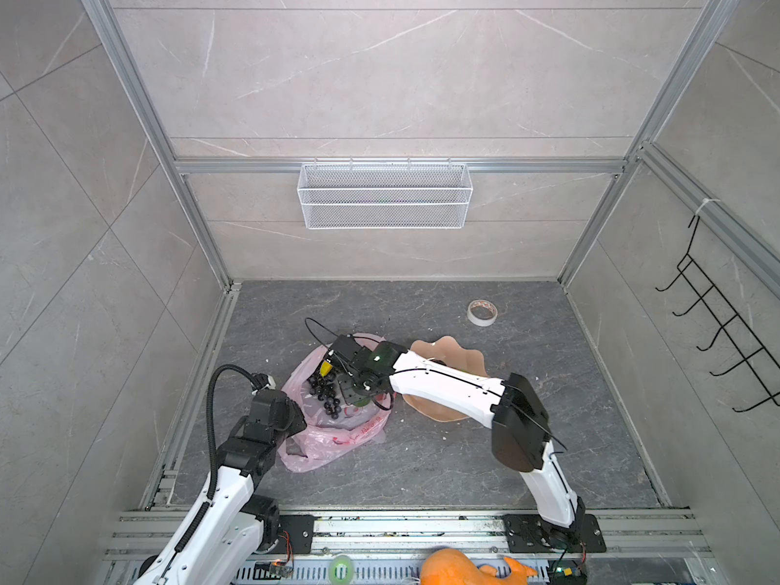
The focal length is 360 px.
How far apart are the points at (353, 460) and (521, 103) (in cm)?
93.3
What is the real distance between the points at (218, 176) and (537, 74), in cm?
82.7
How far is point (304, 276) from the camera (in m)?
1.252
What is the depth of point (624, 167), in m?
0.932
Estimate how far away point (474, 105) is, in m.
0.831
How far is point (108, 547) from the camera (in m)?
0.744
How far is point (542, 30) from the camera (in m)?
0.728
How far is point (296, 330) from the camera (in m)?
1.098
